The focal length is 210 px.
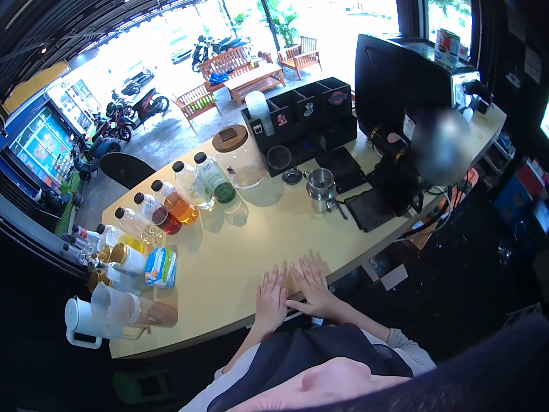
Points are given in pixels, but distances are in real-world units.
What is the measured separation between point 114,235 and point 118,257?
0.433ft

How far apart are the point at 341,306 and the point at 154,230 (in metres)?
0.737

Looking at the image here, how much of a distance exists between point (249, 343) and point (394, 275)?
0.985 metres

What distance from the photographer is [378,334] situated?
0.371 meters

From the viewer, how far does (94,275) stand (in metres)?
0.535

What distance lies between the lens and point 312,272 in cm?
51.2

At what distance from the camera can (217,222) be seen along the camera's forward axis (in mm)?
758

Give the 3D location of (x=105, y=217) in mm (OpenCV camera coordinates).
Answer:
(-961, 60, 915)

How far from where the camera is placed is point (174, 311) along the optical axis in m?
0.584

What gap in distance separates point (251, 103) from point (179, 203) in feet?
1.425

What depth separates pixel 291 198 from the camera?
0.745 m

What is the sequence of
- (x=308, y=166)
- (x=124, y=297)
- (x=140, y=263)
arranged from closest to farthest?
(x=124, y=297) < (x=140, y=263) < (x=308, y=166)

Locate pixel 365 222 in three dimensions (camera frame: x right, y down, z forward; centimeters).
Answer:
(29.3, 5.2, 63.1)

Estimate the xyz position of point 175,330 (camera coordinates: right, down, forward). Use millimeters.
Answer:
(-330, 422, 567)

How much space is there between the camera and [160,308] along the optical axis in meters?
0.558

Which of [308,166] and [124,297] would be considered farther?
[308,166]

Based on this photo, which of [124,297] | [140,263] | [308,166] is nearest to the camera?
[124,297]

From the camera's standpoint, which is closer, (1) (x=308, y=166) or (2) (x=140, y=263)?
(2) (x=140, y=263)

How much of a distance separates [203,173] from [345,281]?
1.049 meters

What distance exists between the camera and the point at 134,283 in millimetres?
616

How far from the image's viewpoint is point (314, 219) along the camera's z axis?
0.687 meters

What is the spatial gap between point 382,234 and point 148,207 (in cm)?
83.1
